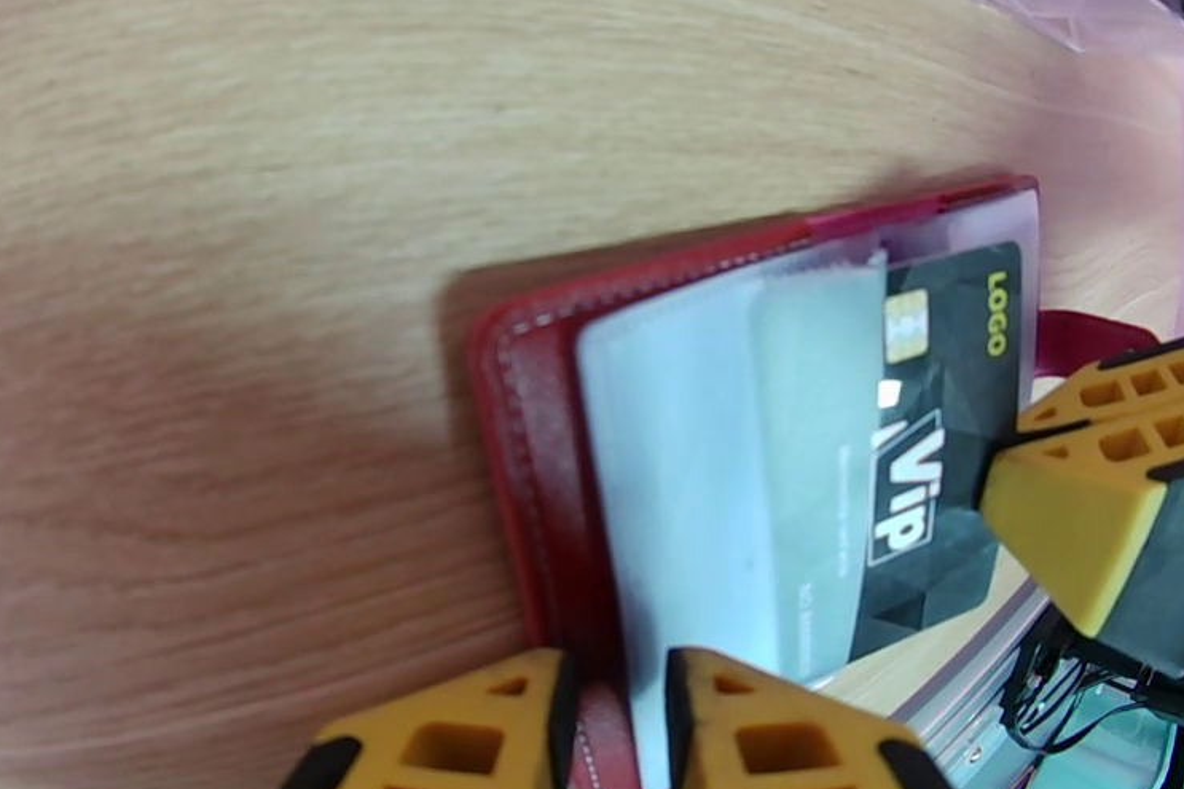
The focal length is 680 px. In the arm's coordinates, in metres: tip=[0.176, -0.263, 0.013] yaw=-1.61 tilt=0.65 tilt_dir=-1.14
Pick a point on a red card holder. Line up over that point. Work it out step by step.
Red card holder: at (523, 340)
Where the gripper would land: (615, 666)
Error right in the image ≈ -0.012 m
Error up in the image ≈ 0.051 m
Image right, in the arm's axes = (cos(yaw), sin(yaw)) = (cos(-1.61), sin(-1.61)) = (-0.039, -0.999)
Image up, in the arm's axes = (-sin(yaw), cos(yaw)) = (0.999, -0.039)
Move = error right × image right + error up × image up = -0.012 × (-0.039, -0.999) + 0.051 × (0.999, -0.039) = (0.051, 0.010) m
Goal = tip + move = (0.176, -0.263) + (0.051, 0.010) = (0.227, -0.253) m
Distance to move = √(0.051² + 0.010²) = 0.052 m
Lined up before moving (within 0.02 m)? 0.052 ≥ 0.02, so no
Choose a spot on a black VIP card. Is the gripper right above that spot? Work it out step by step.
Black VIP card: at (952, 310)
Where the gripper would land: (615, 666)
Error right in the image ≈ 0.060 m
Error up in the image ≈ 0.050 m
Image right, in the arm's axes = (cos(yaw), sin(yaw)) = (cos(-1.61), sin(-1.61)) = (-0.039, -0.999)
Image up, in the arm's axes = (-sin(yaw), cos(yaw)) = (0.999, -0.039)
Move = error right × image right + error up × image up = 0.060 × (-0.039, -0.999) + 0.050 × (0.999, -0.039) = (0.048, -0.062) m
Goal = tip + move = (0.176, -0.263) + (0.048, -0.062) = (0.224, -0.325) m
Distance to move = √(0.048² + (-0.062)²) = 0.078 m
Lined up (within 0.02 m)? 0.078 ≥ 0.02, so no
